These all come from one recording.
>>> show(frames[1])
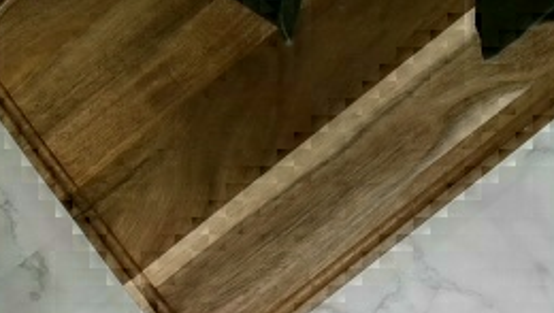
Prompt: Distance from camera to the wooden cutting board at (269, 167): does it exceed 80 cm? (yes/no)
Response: No

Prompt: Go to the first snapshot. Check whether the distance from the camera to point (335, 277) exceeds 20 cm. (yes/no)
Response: Yes

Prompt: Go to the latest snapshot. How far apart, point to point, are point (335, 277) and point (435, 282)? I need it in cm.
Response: Approximately 6.6 cm

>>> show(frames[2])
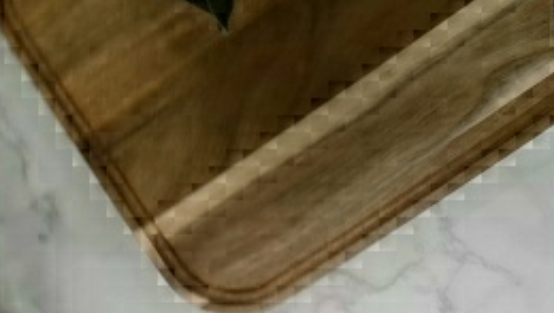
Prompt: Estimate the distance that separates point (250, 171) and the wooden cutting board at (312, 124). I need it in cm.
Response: Approximately 4.9 cm

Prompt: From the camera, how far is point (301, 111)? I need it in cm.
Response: Approximately 41.3 cm

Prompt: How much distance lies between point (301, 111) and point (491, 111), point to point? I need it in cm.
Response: Approximately 11.6 cm

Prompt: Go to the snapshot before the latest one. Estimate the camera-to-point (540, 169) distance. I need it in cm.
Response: Approximately 43.9 cm

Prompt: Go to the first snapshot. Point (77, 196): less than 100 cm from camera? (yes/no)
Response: Yes

